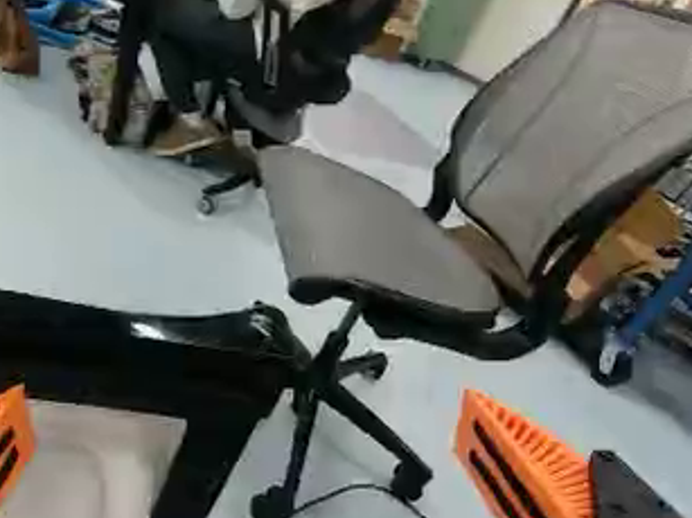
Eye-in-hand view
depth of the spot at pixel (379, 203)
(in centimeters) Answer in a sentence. The spot at pixel (379, 203) is at a depth of 116.3 centimeters.
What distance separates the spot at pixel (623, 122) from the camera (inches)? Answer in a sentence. Seen from the camera, the spot at pixel (623, 122) lies at a depth of 38.9 inches.
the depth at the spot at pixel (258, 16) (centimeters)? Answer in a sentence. The distance between the lens and the spot at pixel (258, 16) is 179.2 centimeters.
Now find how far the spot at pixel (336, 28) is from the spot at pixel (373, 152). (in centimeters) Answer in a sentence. In the real scene, the spot at pixel (373, 152) and the spot at pixel (336, 28) are separated by 187.3 centimeters, point to point.
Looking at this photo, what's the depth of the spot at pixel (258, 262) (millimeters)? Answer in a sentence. Along the camera's viewing axis, the spot at pixel (258, 262) is 1844 millimeters out.
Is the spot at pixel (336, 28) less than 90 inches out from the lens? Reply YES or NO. YES
